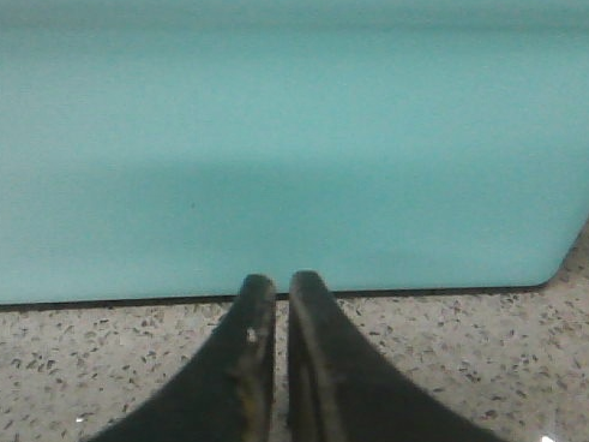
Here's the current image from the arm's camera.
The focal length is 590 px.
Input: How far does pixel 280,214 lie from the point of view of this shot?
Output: 15.5 cm
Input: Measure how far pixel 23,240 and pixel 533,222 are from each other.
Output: 13.7 cm
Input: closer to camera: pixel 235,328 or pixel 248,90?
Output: Pixel 235,328
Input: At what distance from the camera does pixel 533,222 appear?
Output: 16.7 cm
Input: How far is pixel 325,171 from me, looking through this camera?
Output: 14.7 cm
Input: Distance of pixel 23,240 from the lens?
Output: 15.3 cm
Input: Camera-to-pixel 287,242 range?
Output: 16.3 cm
